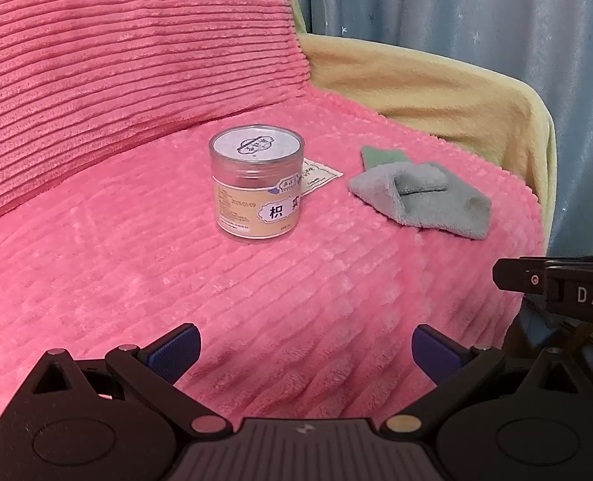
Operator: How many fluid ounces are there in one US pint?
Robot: There are 16 US fluid ounces in one US pint.
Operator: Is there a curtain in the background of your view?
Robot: Yes, a blue-grey curtain hangs in the background.
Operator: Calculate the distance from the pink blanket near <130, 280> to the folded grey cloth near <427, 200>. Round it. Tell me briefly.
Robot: Just about 31 cm.
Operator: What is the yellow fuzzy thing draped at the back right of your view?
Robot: A yellow blanket or cover
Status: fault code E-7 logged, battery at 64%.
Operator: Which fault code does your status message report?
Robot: The fault code reported is E-7.
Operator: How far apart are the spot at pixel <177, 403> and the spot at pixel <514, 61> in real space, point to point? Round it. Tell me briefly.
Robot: ~81 cm
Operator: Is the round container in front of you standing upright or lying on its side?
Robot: Standing upright
